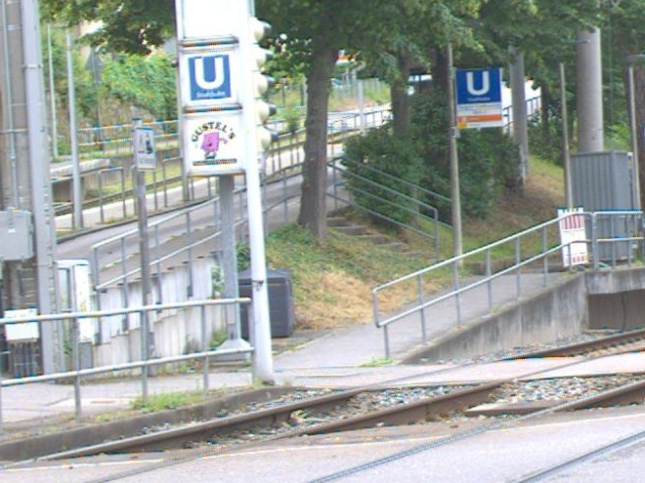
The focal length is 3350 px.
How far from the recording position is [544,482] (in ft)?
65.2

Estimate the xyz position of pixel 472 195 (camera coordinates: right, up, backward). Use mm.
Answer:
(2872, 876, -64182)

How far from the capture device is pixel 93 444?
27297mm

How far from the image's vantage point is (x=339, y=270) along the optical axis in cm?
4806

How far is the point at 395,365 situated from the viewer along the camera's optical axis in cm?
4030

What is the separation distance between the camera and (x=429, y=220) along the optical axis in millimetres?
57203

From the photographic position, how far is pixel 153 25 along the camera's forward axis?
49.3 metres

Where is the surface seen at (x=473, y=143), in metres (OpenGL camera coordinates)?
(2.90, 1.87, -64.23)

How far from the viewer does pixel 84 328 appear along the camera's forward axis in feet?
113

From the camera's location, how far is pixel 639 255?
62850mm

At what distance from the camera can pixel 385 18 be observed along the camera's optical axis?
48.8m
